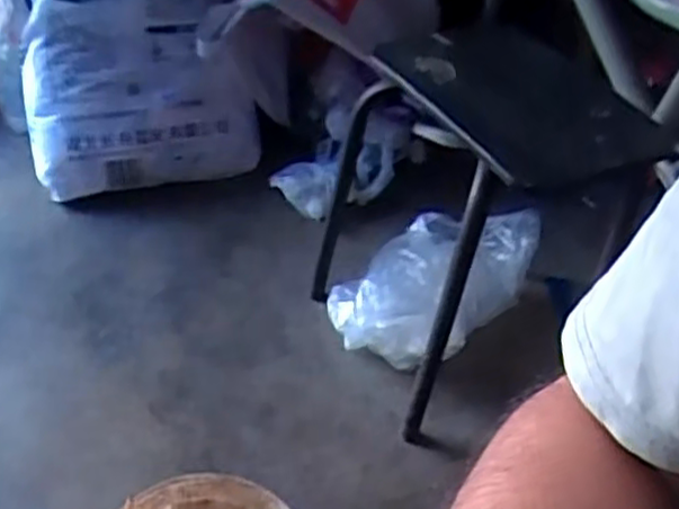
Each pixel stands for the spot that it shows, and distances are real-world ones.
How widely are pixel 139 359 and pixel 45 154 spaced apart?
49.4 cm

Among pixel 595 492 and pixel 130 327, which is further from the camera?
pixel 130 327

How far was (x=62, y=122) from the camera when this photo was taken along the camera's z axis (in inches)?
57.25

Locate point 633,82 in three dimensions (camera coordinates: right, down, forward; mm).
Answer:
(467, -273, 1303)

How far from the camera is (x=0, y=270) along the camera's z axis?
128.3 cm

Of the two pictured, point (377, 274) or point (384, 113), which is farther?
point (384, 113)

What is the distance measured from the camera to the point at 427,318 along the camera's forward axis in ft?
3.88

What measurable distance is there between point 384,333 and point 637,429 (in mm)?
780

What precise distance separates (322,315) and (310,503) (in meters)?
0.37

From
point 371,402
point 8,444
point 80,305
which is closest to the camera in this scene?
point 8,444

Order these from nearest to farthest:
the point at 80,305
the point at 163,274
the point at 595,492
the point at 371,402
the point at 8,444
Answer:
1. the point at 595,492
2. the point at 8,444
3. the point at 371,402
4. the point at 80,305
5. the point at 163,274

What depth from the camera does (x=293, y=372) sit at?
117.2 centimetres

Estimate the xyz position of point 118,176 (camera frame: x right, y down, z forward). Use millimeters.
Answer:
(-413, -146, 1488)

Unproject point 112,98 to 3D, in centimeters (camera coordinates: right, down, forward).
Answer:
(-43.5, -29.8, 152.1)

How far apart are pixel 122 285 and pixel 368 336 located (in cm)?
44.6

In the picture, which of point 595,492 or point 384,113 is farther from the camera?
point 384,113

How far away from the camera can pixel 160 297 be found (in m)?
1.32

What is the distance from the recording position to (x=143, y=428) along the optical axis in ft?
3.46

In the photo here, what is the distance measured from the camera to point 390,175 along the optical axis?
161.7 centimetres

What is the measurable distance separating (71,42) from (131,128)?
25.0 centimetres

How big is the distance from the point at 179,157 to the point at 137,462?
74.2 centimetres

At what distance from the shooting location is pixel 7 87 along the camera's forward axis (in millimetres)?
1597

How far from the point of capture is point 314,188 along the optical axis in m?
1.54
